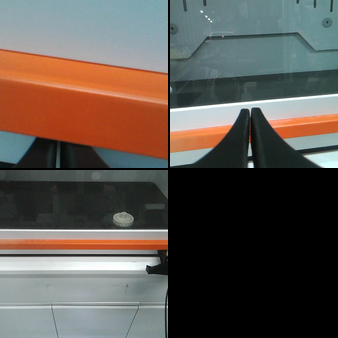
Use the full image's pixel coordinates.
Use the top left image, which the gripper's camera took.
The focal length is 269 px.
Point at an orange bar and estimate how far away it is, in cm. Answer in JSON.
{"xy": [48, 94], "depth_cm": 9.2}
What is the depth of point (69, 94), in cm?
9.1
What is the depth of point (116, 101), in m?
0.089
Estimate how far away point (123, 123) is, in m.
0.092
